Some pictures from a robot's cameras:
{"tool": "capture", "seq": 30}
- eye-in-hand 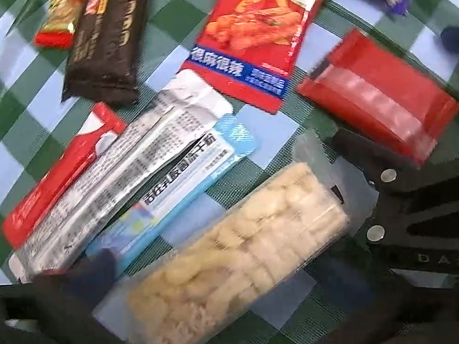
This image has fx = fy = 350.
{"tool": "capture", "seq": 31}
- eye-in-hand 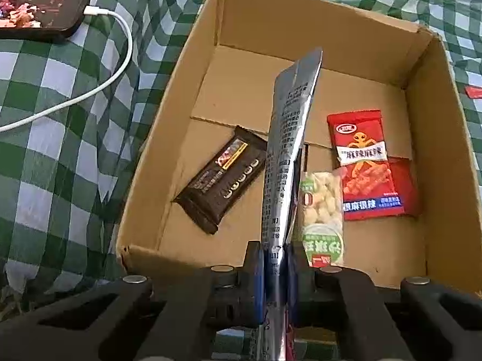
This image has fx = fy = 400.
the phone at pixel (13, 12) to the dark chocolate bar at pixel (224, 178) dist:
26 cm.
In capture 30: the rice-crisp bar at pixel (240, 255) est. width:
4 cm.
